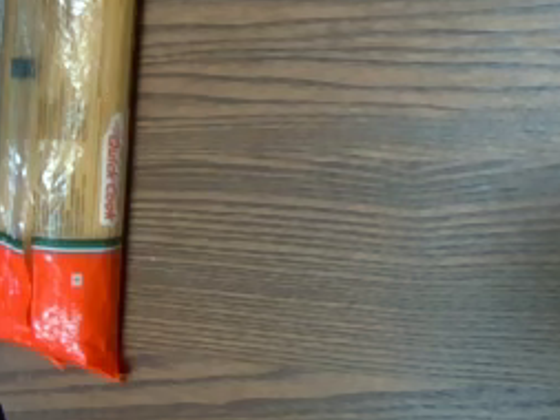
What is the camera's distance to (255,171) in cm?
31.8

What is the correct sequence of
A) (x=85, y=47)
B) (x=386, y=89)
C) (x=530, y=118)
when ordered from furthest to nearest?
(x=85, y=47) > (x=386, y=89) > (x=530, y=118)

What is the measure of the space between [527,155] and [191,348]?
17.8cm

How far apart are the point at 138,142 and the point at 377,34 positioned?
0.411ft

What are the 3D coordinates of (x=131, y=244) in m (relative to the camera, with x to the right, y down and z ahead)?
(-0.070, 0.016, 0.351)

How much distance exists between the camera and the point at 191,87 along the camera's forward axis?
327 mm

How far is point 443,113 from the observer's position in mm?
280

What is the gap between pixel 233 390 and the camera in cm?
33.7

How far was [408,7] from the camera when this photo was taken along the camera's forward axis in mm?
281

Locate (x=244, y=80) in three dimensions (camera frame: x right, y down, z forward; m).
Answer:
(-0.015, -0.057, 0.316)

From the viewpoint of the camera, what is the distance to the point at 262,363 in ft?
1.078

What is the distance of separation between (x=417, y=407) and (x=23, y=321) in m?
0.182

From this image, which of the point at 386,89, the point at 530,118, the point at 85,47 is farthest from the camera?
the point at 85,47

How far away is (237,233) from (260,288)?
0.087 feet

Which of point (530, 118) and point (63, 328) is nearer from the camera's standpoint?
point (530, 118)

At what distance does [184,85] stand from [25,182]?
8.3 cm

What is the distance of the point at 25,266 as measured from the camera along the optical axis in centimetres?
33.6

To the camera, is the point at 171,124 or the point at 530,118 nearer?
the point at 530,118

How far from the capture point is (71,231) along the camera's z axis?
0.331 metres

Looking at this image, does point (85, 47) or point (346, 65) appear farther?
point (85, 47)

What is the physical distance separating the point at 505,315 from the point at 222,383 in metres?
0.136

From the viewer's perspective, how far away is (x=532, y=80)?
0.867 feet

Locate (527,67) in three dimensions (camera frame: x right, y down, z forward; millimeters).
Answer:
(95, -54, 264)
